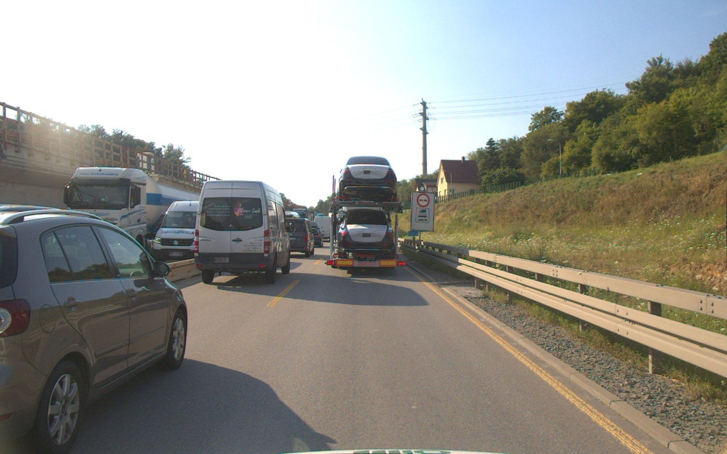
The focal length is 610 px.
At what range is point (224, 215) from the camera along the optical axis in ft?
49.5

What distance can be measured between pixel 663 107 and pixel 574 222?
37252mm

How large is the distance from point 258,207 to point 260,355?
26.7 feet

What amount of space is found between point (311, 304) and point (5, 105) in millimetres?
22086

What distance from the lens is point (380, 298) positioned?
43.7 feet

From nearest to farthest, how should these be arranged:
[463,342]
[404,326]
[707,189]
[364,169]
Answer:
[463,342], [404,326], [364,169], [707,189]

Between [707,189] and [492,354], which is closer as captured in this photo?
[492,354]

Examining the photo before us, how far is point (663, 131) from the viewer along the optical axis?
2724 inches

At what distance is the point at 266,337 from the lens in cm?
845

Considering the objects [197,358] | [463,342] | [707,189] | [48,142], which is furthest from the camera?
[707,189]

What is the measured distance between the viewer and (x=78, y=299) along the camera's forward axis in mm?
4156

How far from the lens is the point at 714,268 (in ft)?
49.0

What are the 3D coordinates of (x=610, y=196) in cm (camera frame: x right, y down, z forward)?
(1808, -193, 4580)

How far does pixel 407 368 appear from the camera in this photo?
667 centimetres

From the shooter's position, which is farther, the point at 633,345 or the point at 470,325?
the point at 470,325

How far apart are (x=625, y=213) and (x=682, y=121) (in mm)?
36218

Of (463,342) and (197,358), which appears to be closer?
(197,358)

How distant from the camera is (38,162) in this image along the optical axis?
29875mm

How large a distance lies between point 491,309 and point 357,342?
4019mm

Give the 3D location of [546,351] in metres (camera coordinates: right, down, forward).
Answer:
(2.13, 1.47, 7.35)

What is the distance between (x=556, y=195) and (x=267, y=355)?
2046 inches

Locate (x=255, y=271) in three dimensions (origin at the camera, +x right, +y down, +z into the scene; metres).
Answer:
(-3.01, 1.20, 16.06)

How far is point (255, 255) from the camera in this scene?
15.1 meters
